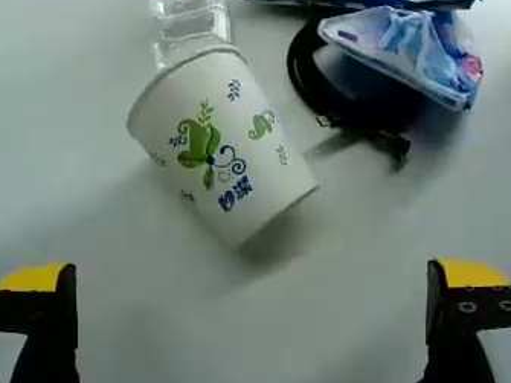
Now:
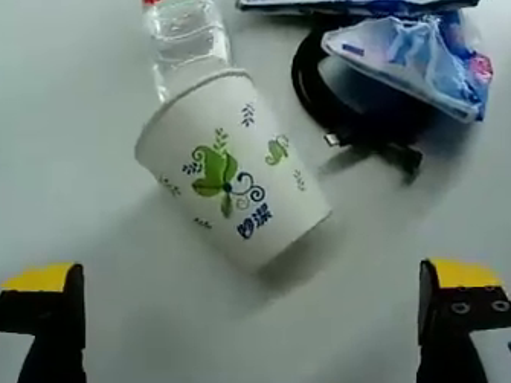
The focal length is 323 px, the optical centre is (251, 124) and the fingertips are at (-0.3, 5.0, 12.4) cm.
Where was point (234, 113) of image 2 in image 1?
[220, 87]
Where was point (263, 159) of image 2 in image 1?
[247, 133]
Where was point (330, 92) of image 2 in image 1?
[324, 79]
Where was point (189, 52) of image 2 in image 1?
[190, 32]
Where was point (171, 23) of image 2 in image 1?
[175, 2]
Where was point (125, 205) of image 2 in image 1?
[115, 177]
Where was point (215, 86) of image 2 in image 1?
[205, 60]
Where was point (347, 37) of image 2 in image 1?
[342, 25]
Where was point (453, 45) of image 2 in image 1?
[446, 42]
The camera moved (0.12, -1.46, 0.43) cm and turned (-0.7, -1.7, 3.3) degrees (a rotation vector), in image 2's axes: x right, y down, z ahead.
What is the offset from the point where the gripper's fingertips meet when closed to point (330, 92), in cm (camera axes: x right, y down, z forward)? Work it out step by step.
Match in image 1: (324, 79)
Lens distortion: small
Corrected for the turn = (324, 79) rotated by (0.7, 1.7, -3.3) degrees = (331, 70)
Parallax in y = 70 − 92 = -22 px
Pixels from centre = 70 − 124 = -54 px
Depth = (focal length × move down − pixels from centre × move ahead) ÷ parallax = (323 × (-1.46) − (-54) × 0.43) ÷ (-22) = (-471.58 − (-23.22)) ÷ (-22) = -448.36 ÷ (-22) = 20.4 cm
Right of the camera = (x − centre x) × depth ÷ focal length = (330 − 251) × 20.4 ÷ 323 = 5.0 cm
Down from the camera = (y − centre y) × depth ÷ focal length = (92 − 124) × 20.4 ÷ 323 = -2.0 cm
From the fingertips = (right, down, depth) − fingertips = (5.0, -2.0, 20.4) − (-0.3, 5.0, 12.4) = (5.3, -7.0, 8.0) cm
Would closing now pinch that exact spot? no
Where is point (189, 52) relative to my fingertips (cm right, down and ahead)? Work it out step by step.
Match in image 1: (190, 32)
Lens distortion: too large to triangulate
Estimated depth ≈ 18.5 cm
Right of the camera ≈ -3.6 cm
Down from the camera ≈ -4.3 cm
From the fingertips = (right, down, depth) − fingertips = (-3.6, -4.3, 18.5) − (-0.3, 5.0, 12.4) = (-3.3, -9.3, 6.1) cm
Would closing now pinch that exact spot? no
